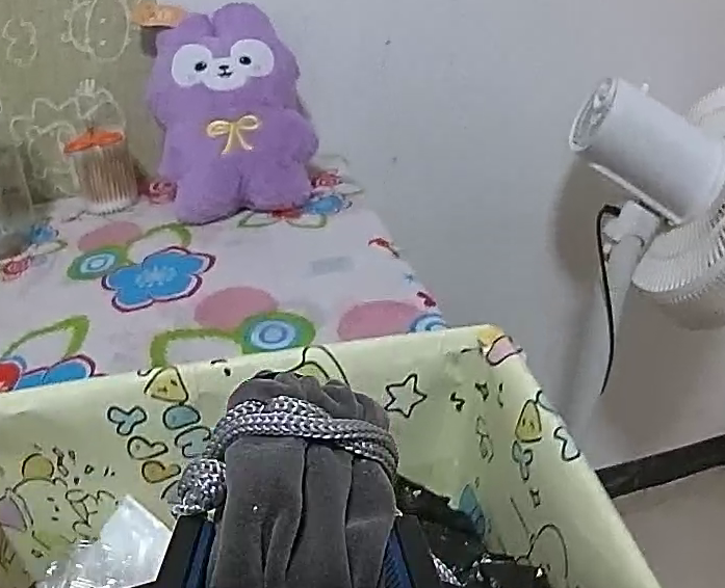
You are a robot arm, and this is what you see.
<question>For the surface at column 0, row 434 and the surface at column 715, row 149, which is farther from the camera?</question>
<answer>surface at column 715, row 149</answer>
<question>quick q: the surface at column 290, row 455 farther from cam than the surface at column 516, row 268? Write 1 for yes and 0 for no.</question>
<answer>0</answer>
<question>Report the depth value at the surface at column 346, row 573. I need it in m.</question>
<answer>0.098</answer>
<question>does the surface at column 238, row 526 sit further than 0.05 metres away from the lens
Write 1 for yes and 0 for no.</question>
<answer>1</answer>
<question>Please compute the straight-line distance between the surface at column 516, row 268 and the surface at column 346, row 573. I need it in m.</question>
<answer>0.753</answer>
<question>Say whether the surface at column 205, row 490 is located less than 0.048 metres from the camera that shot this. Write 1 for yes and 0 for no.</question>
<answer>0</answer>
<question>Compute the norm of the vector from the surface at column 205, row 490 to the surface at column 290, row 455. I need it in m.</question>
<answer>0.019</answer>
